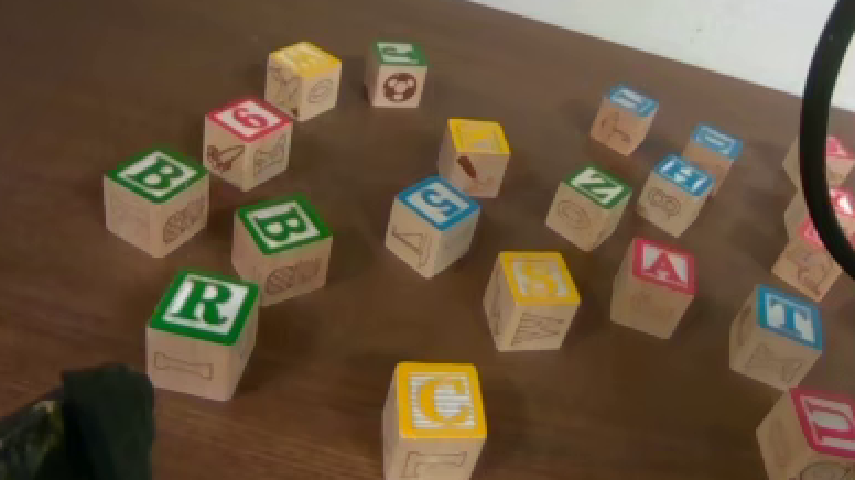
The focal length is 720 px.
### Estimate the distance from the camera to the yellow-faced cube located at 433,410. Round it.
~24 centimetres

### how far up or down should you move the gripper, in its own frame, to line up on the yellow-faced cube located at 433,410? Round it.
11 centimetres down

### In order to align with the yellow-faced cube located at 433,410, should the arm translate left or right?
left

